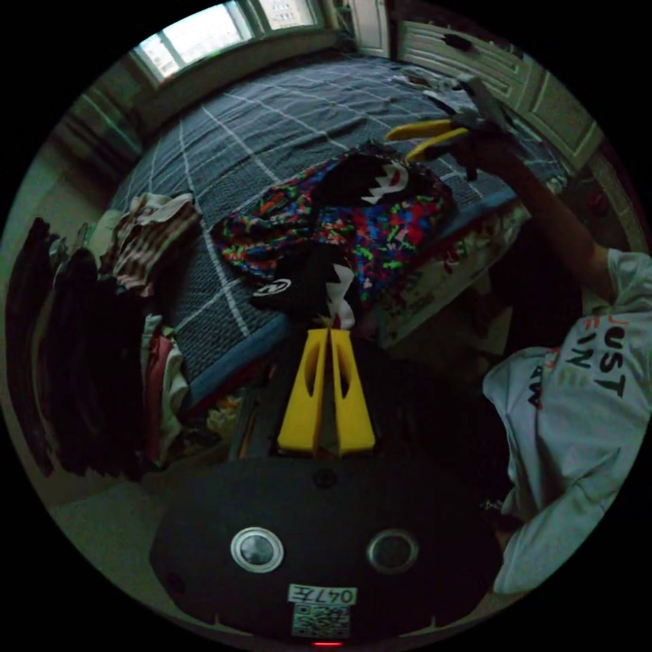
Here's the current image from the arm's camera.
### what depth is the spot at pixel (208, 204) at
Around 40.8 centimeters.

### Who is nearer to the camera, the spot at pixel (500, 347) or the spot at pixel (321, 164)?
The spot at pixel (321, 164).

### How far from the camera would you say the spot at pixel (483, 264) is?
Around 35.0 centimeters.

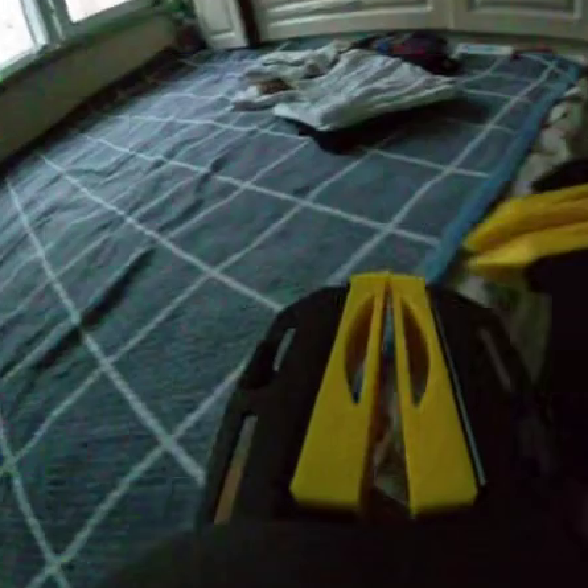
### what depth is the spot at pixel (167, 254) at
Around 71.7 centimeters.

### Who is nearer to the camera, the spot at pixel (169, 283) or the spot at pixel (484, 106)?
The spot at pixel (169, 283).

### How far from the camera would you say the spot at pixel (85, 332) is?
Around 61.5 centimeters.

